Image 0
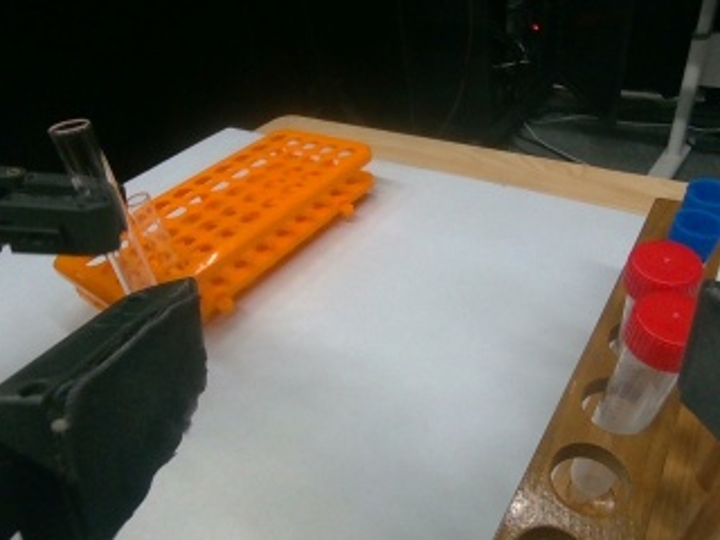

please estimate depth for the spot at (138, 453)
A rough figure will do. 7 centimeters.
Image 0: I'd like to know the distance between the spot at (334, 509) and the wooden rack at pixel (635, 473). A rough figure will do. 15 centimeters.
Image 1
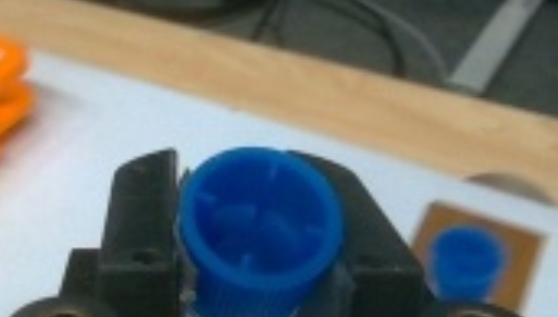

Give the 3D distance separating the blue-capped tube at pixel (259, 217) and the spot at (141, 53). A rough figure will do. 43 centimeters.
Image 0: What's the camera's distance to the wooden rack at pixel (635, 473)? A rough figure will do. 14 centimeters.
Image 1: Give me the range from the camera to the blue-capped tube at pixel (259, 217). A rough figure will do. 9 centimeters.
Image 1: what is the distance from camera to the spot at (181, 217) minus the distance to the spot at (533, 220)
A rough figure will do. -27 centimeters.
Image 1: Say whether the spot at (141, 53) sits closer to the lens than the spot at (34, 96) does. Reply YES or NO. NO.
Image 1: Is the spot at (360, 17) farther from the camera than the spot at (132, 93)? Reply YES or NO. YES.
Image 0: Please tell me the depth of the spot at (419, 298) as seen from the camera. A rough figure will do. 34 centimeters.
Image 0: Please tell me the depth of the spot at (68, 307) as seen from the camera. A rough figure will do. 41 centimeters.
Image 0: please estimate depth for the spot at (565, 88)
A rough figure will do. 202 centimeters.
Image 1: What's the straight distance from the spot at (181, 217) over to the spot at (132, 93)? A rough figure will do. 36 centimeters.
